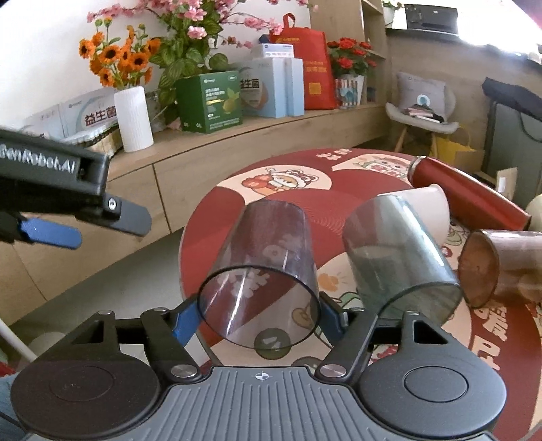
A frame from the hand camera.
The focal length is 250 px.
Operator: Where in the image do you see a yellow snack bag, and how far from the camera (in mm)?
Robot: No yellow snack bag visible.
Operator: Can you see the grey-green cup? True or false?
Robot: True.
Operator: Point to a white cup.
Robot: <430, 210>
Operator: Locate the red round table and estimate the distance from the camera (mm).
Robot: <217, 204>, 321 mm
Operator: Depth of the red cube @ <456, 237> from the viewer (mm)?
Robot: Not visible.
